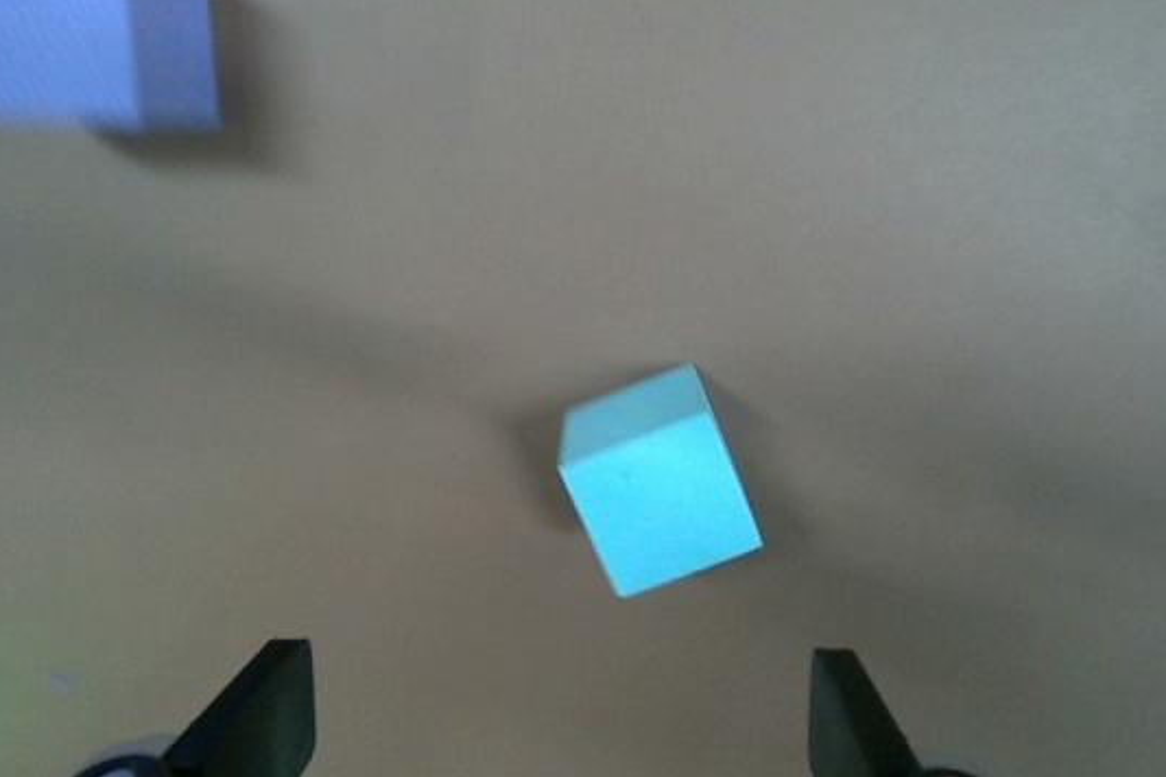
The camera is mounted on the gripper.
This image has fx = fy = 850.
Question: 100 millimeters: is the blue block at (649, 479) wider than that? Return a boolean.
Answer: false

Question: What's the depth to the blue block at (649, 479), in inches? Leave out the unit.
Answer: 12.5

